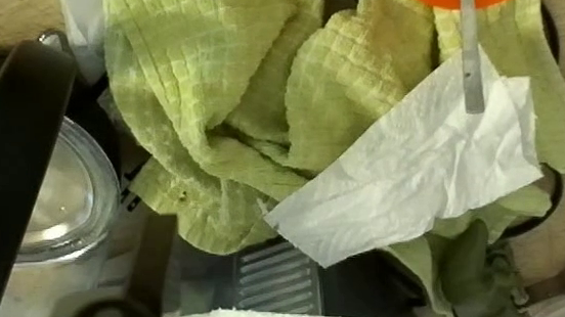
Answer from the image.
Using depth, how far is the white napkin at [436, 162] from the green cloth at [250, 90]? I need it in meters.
Roughly 0.115 m in a straight line.
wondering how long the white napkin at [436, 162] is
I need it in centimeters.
About 15.7 cm.
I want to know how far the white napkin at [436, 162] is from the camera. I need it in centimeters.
The camera is 43.0 cm from the white napkin at [436, 162].
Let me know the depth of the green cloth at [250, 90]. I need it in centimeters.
The green cloth at [250, 90] sits about 43.6 cm away.
